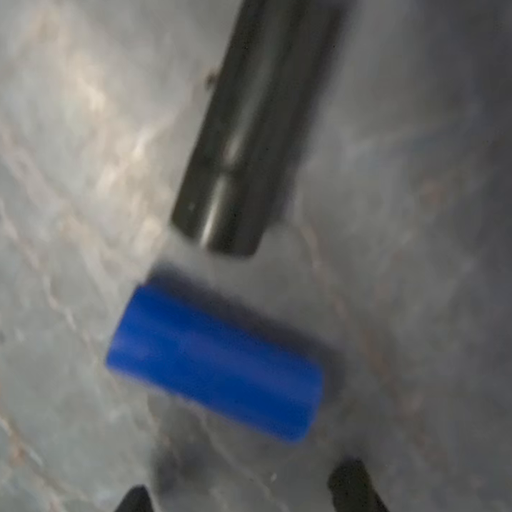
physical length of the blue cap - 0.035 m
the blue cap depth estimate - 0.078 m
